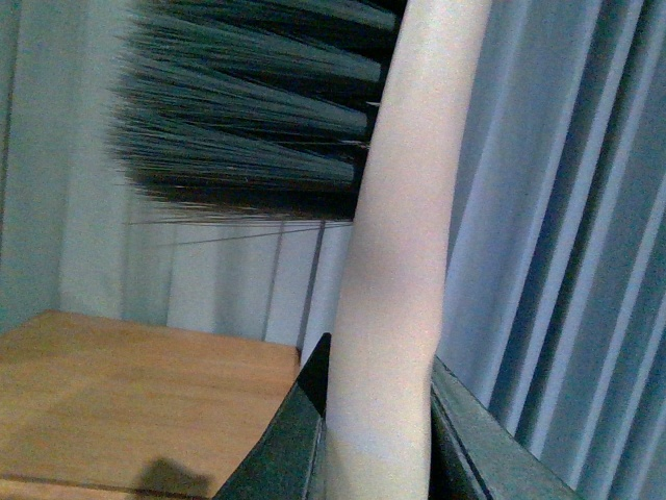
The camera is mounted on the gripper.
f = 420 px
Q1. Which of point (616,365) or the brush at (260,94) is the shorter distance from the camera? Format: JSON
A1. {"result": "brush at (260,94)"}

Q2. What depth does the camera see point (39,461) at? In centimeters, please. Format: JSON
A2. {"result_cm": 41.8}

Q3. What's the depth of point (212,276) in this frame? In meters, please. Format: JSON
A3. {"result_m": 0.782}

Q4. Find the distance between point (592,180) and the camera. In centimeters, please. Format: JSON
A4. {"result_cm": 76.5}

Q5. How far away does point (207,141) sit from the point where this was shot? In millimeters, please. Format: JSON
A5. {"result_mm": 101}

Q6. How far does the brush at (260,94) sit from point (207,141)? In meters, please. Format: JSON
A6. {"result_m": 0.017}

